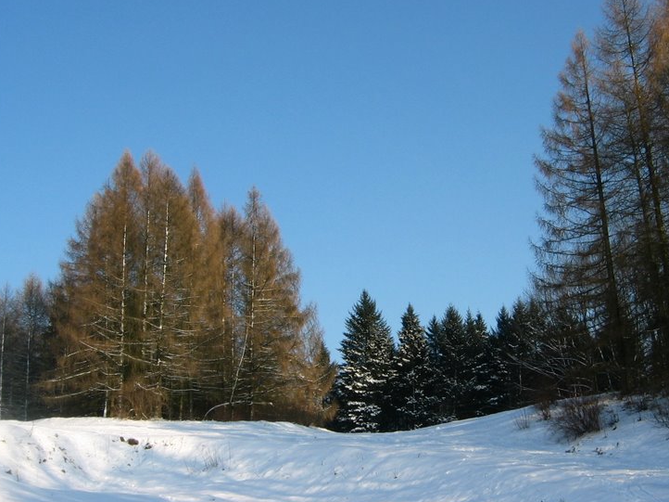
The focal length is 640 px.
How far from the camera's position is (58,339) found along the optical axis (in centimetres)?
2918

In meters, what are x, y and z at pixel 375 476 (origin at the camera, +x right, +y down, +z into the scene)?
(1.05, 5.69, 16.04)

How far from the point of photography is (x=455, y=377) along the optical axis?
170ft

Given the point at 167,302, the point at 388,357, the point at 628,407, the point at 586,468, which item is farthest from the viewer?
the point at 388,357

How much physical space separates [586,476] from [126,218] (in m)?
22.3

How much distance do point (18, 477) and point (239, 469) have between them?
538cm

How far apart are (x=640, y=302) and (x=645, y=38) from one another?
948cm

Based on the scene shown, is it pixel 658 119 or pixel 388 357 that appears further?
pixel 388 357

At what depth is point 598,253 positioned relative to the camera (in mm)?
21923

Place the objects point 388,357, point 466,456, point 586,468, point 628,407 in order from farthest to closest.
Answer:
point 388,357 → point 628,407 → point 466,456 → point 586,468

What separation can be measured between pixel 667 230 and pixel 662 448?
9109 mm

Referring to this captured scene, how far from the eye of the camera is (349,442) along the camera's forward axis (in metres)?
20.3

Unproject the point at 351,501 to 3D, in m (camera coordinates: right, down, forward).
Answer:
(0.41, 5.87, 14.91)

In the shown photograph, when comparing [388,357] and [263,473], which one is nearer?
[263,473]

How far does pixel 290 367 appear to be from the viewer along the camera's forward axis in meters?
30.9

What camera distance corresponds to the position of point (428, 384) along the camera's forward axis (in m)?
50.3

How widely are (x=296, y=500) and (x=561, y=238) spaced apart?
528 inches

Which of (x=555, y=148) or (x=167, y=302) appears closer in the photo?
(x=555, y=148)

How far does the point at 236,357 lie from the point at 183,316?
11.4 feet

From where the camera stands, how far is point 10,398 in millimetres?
46413

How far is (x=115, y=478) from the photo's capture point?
57.5 feet

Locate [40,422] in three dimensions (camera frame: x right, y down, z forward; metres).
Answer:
(-9.47, 5.56, 21.48)

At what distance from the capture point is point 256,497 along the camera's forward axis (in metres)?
15.7
